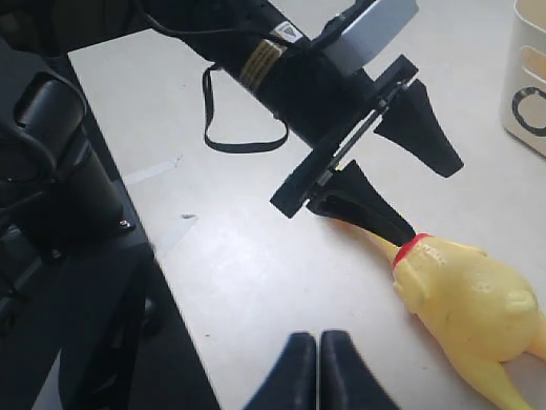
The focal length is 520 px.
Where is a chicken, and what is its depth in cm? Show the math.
Position in the image: (479, 307)
Endpoints: (466, 380), (542, 314)
Apparent span = √((542 − 466)² + (380 − 314)²) = 101 px
Real span ≈ 7.8 cm
Depth = focal length × real span ÷ apparent span = 520 × 7.8 ÷ 101 = 40.2 cm
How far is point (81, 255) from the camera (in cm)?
53.0
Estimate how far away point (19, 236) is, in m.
0.541
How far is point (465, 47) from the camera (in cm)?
77.6
